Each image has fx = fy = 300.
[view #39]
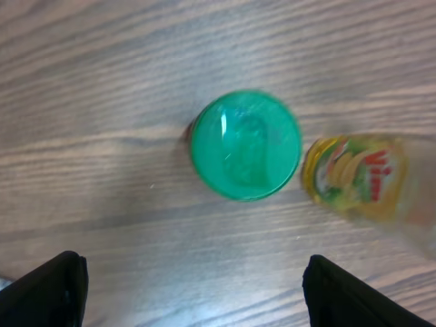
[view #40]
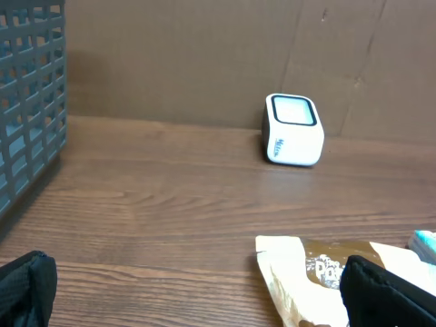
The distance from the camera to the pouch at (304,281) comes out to 251 mm.
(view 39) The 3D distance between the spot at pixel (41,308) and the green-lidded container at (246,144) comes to 129 mm.
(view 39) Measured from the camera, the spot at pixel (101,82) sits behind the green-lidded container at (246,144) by 67 mm.
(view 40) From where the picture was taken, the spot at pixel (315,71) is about 586 mm away.
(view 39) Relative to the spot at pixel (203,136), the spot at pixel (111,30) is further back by 68 mm.
